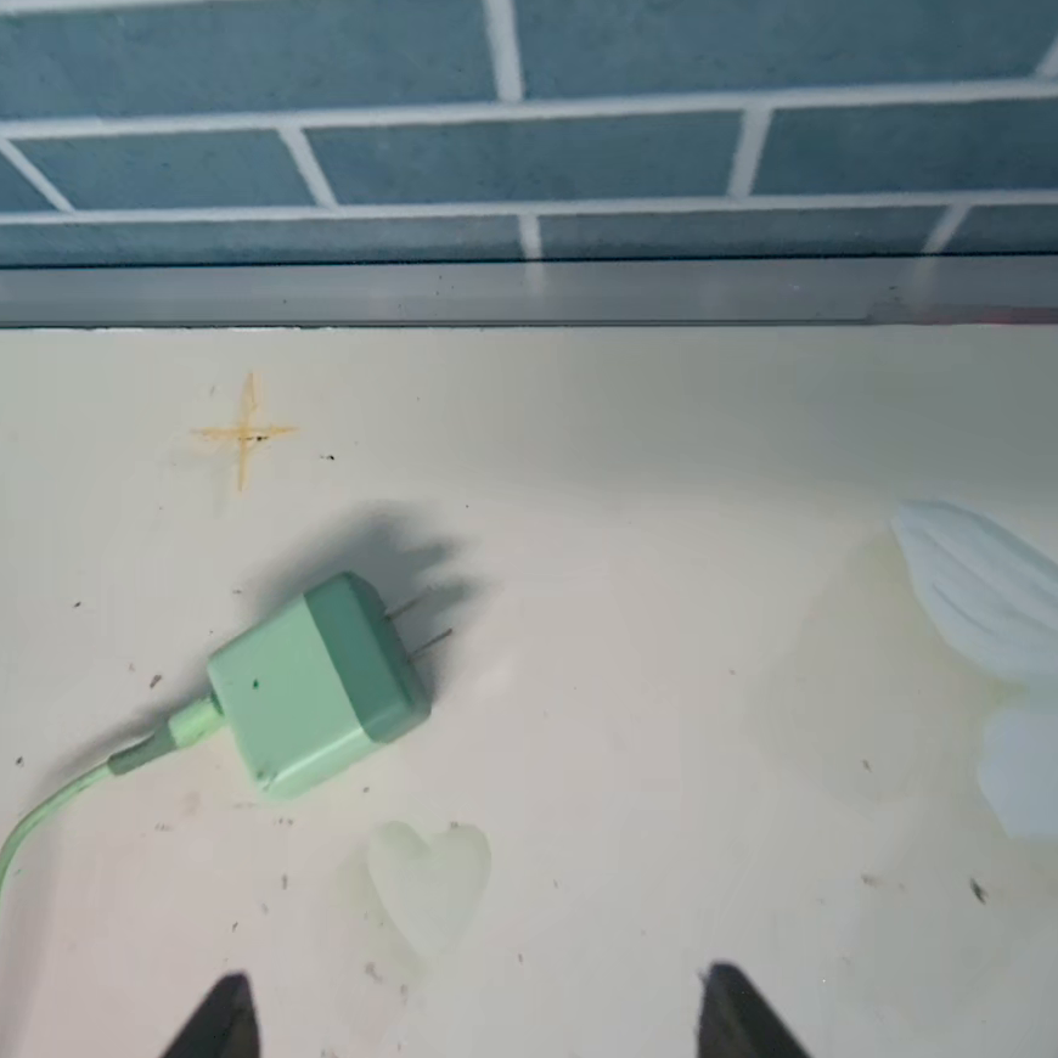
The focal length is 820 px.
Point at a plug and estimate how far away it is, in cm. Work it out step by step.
Position in the image: (313, 684)
Opposite edges: (234, 734), (396, 638)
Apparent size = √((396 - 234)² + (734 - 638)²) = 188 px
Physical size ≈ 4.7 cm
Depth = focal length × physical size / apparent size = 820 × 4.7 / 188 = 20.5 cm
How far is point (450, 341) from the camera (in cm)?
25.4
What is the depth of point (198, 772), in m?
0.235
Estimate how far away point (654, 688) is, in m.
0.222
